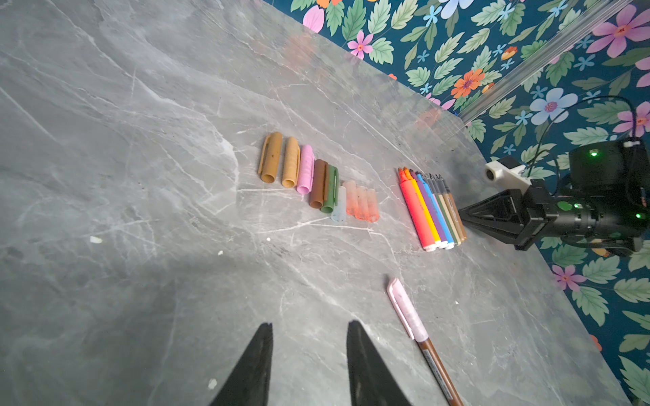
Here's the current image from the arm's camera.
How far am I from the pink cap near [305, 174], measured at the fingertips? Use centimetres. Return JSON.
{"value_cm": 16.0}
